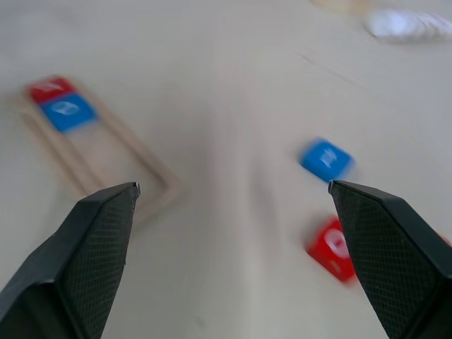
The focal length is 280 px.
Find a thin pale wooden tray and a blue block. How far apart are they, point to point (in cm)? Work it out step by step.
Thin pale wooden tray: pixel (101, 155), depth ≈ 20.8 cm
Blue block: pixel (325, 160), depth ≈ 20.8 cm
Gap across the image ≈ 16.8 cm
Depth gap = 20.8 - 20.8 = 0.0 cm
Straight-line distance = sqrt(gap across the image^2 + depth gap^2) = sqrt(16.8^2 + 0.0^2) = 16.8 cm
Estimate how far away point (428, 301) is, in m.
0.057
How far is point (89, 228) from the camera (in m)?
0.064
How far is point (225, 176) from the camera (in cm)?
21.2
